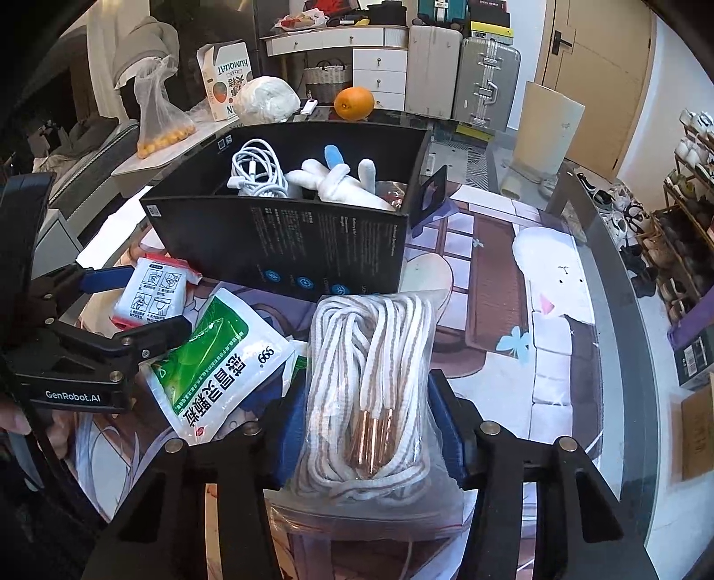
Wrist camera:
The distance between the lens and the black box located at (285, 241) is 0.128 meters.
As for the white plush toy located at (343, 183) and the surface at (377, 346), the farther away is the white plush toy located at (343, 183).
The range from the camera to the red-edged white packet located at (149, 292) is 0.140 meters.
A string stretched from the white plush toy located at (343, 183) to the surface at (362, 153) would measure 0.044 meters.
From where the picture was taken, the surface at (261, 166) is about 0.193 meters away.
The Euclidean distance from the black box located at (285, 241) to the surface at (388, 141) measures 0.118 meters.
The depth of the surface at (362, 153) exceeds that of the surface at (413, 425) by 0.095 meters.
